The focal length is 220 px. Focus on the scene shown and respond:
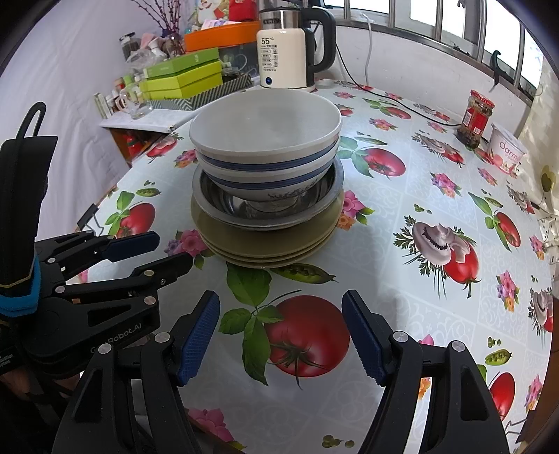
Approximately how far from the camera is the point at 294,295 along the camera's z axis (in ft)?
0.574

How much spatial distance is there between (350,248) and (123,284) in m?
0.185

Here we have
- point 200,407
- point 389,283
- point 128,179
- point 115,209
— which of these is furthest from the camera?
point 128,179

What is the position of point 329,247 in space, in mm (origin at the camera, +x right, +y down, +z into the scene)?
(48, 9, 198)

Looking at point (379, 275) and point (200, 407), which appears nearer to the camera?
point (200, 407)

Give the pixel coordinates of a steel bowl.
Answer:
(217,206)

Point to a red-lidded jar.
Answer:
(477, 117)

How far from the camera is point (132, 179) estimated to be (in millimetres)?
293

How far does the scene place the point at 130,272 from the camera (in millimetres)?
196

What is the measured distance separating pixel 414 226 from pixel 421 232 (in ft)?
0.034

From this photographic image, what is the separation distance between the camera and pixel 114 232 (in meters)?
0.232

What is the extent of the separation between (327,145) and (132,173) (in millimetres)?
347

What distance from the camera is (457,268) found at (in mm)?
170

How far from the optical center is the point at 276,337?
0.156m

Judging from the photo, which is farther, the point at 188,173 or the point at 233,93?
the point at 233,93

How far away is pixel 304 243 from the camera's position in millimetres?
165

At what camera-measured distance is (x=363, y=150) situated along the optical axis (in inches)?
11.22

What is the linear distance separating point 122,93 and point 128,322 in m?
0.764

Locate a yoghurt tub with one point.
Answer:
(508,154)

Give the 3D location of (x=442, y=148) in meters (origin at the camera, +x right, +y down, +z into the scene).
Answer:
(0.317, -0.173, 0.300)
